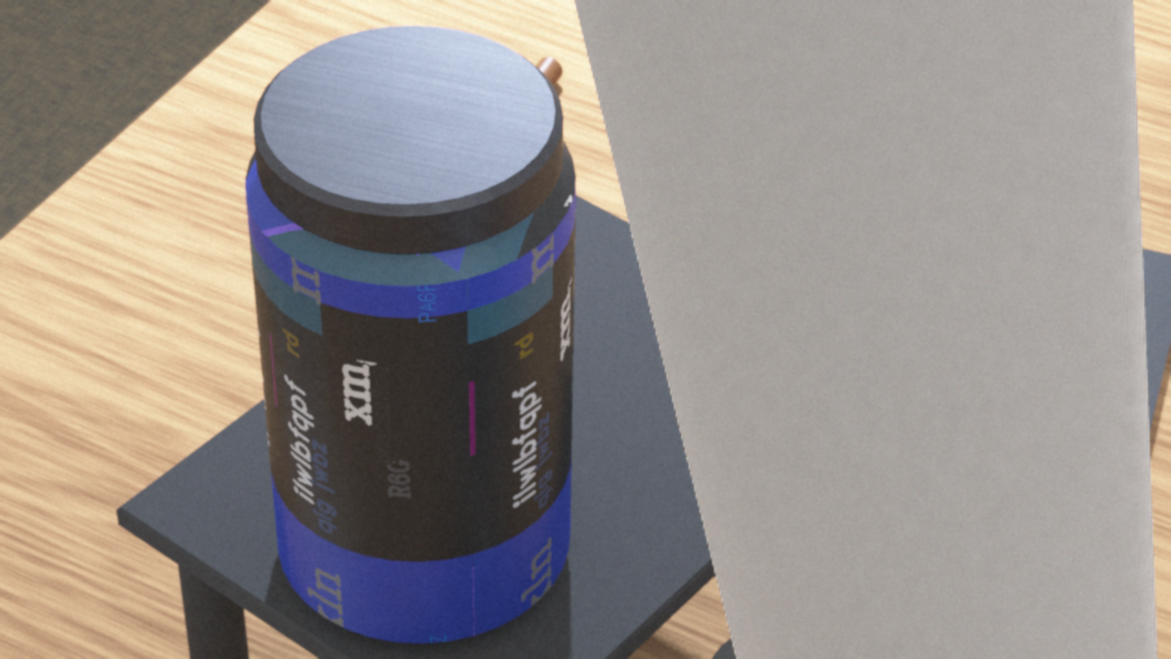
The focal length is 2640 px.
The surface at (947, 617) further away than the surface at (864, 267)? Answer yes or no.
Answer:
yes
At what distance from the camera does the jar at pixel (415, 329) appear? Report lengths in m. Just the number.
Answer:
0.615
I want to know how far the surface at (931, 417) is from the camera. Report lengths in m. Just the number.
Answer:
0.407
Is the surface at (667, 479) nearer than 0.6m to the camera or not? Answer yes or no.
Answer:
no
